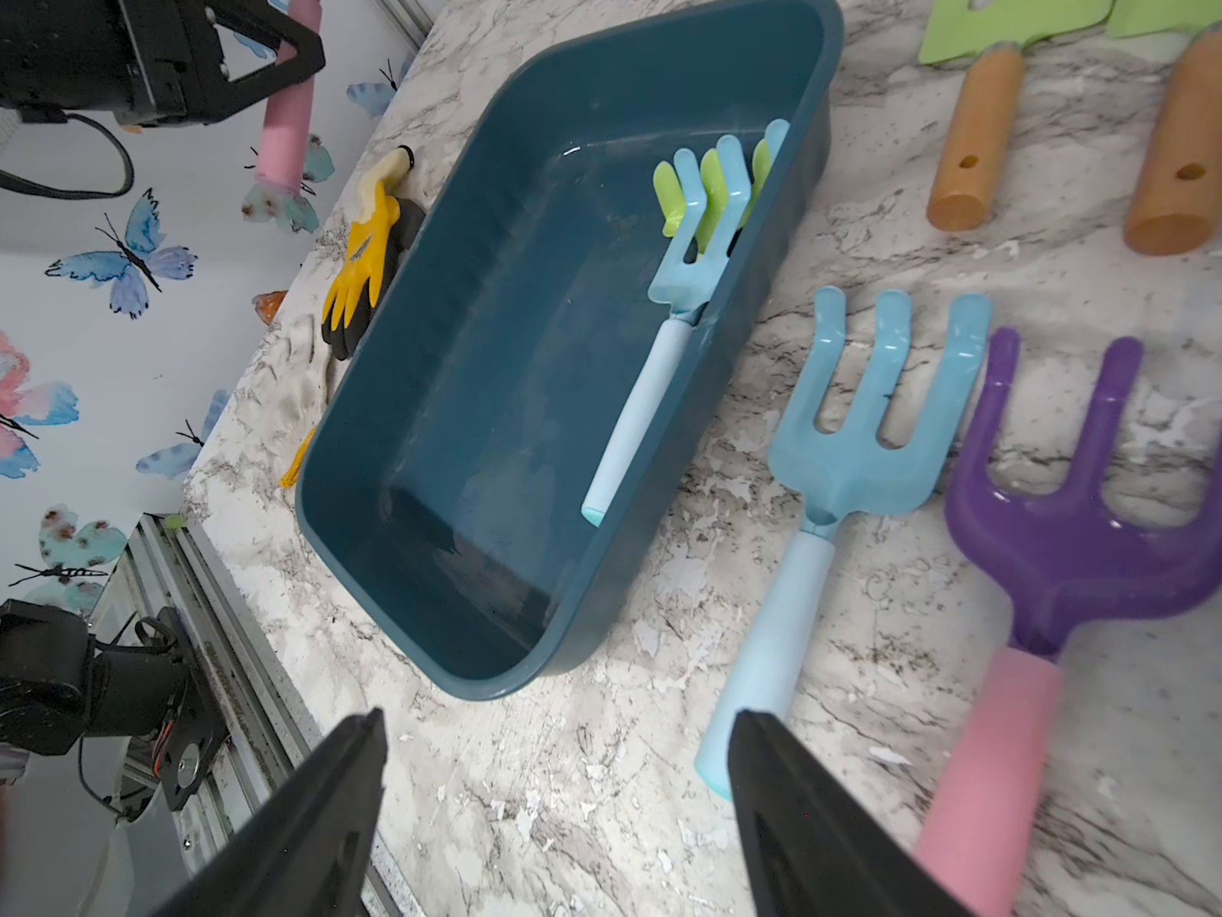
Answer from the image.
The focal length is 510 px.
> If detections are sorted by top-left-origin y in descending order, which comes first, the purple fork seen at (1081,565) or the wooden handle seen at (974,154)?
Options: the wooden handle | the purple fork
the purple fork
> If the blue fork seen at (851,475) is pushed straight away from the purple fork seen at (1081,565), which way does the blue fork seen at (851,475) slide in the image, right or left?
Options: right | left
left
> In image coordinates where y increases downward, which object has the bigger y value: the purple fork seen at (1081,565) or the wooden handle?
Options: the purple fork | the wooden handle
the purple fork
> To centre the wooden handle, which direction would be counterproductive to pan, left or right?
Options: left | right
left
